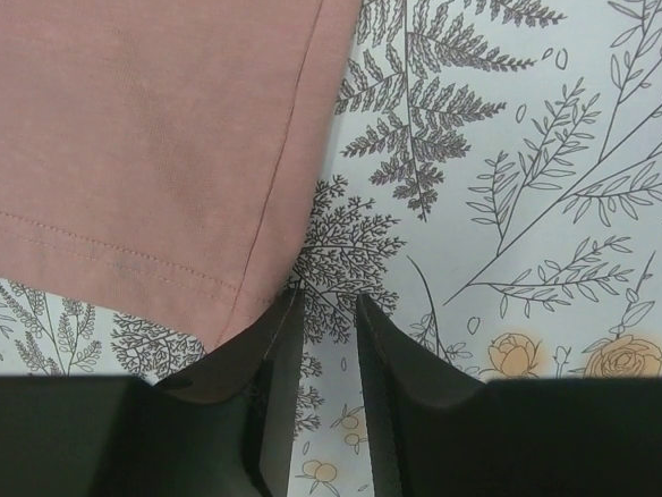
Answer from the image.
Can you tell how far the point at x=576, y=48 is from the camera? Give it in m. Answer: 0.119 m
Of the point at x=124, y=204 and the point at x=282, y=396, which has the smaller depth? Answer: the point at x=282, y=396
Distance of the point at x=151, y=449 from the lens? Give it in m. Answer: 0.034 m
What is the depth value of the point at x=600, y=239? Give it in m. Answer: 0.140 m
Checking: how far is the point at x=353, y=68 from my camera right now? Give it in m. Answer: 0.124 m
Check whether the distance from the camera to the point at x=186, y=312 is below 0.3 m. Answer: yes
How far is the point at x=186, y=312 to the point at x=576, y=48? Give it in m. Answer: 0.144 m
